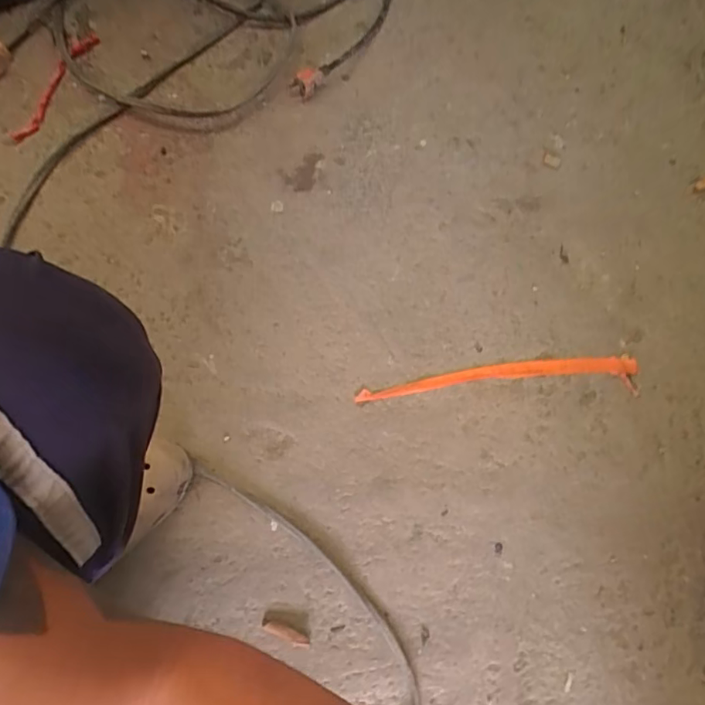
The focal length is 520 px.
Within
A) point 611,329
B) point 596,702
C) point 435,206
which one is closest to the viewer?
point 596,702

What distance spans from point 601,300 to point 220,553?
543mm

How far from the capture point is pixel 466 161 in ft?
2.330

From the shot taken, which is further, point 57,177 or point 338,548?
point 57,177

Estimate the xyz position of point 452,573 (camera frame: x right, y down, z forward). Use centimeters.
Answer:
(10.9, 24.0, 54.6)

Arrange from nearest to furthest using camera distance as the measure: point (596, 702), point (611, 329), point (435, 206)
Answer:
point (596, 702)
point (611, 329)
point (435, 206)

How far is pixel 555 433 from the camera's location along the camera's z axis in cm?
59.0

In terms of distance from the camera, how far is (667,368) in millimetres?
606

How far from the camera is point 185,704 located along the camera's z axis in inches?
8.32

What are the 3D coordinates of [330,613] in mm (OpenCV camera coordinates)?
(-24, 283, 545)

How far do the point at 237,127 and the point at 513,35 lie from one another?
0.402m

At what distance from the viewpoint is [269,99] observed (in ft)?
2.520

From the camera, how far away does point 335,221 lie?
70.5 cm

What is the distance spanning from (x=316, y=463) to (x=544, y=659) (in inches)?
12.62

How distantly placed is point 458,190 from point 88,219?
49.7 centimetres

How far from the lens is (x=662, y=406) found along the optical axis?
0.590 m

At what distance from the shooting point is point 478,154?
0.706 metres

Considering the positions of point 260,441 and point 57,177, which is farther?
point 57,177

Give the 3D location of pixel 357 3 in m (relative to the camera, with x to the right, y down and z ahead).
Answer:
(0.009, -0.544, 0.853)

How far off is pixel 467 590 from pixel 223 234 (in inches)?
20.67

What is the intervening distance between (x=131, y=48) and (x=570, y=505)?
2.997ft

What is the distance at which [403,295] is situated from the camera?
64.7 cm

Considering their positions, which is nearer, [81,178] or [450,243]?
[450,243]
